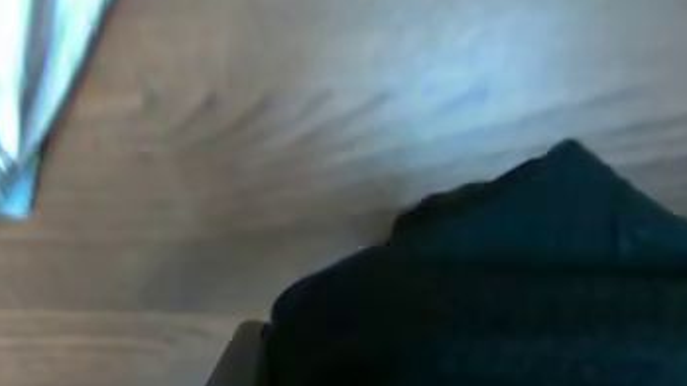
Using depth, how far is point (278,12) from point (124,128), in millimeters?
Point (124,128) lies at a distance from point (278,12) of about 107 millimeters.

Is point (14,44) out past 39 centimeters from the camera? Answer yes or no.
No.

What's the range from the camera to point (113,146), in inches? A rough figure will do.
Along the camera's viewing axis, point (113,146) is 14 inches out.

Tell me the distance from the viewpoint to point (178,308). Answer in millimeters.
From the lens, point (178,308) is about 357 millimeters away.

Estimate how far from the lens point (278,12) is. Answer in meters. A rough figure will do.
The z-distance from the camera to point (278,12) is 0.34 meters.

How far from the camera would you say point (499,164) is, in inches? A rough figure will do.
The camera is separated from point (499,164) by 14 inches.

